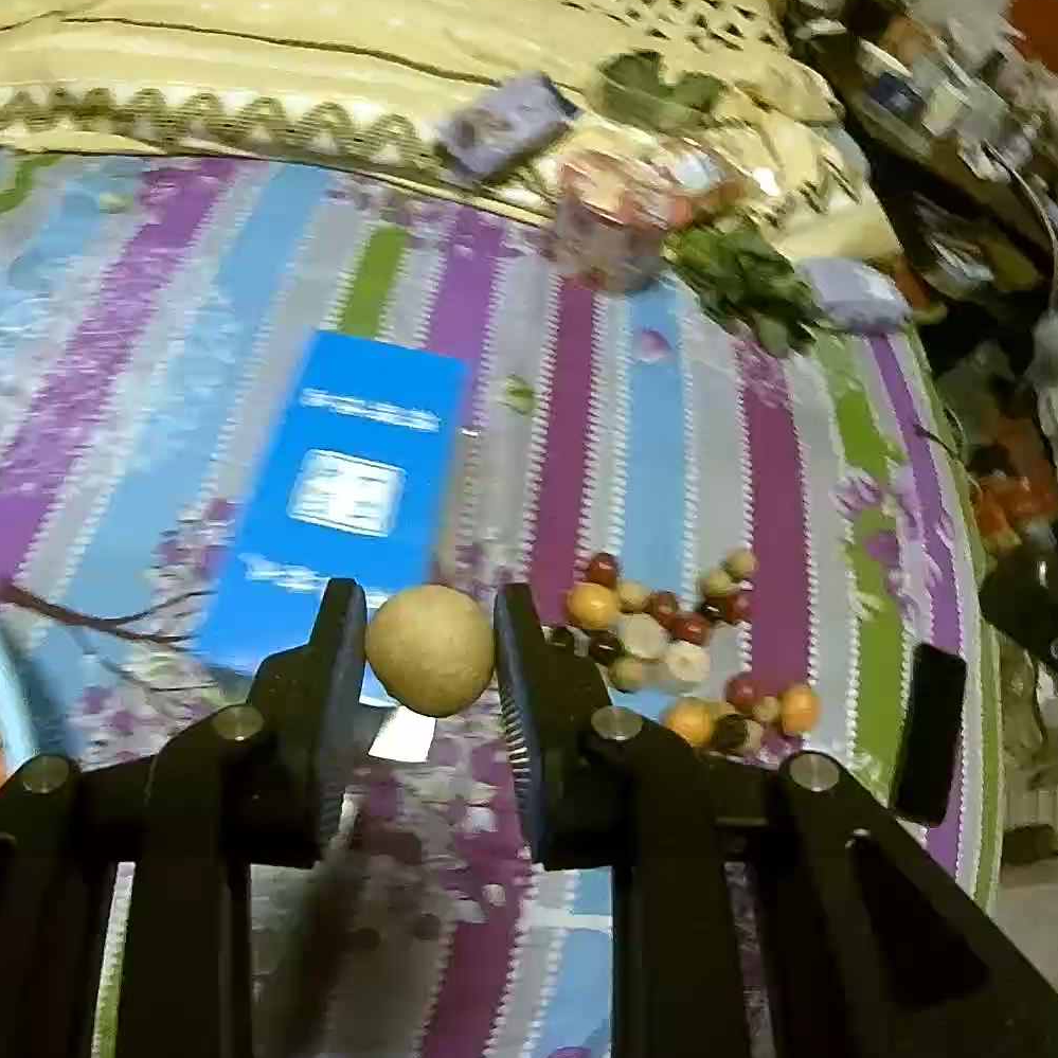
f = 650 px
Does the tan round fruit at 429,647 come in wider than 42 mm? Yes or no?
no
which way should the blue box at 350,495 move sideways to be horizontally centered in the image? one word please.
right
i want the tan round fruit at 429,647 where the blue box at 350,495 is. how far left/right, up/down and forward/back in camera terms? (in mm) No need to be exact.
left 36; up 12; forward 165
